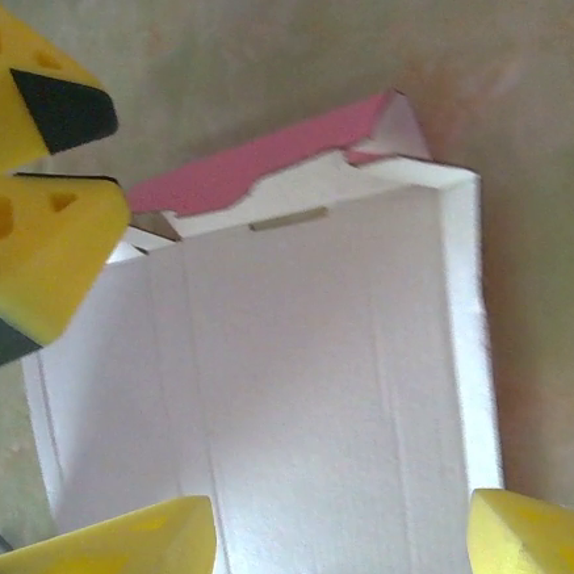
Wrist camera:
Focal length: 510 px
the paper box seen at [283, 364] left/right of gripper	left
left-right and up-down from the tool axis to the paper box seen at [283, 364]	left by 22 millimetres, down by 34 millimetres
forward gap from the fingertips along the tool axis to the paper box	114 millimetres
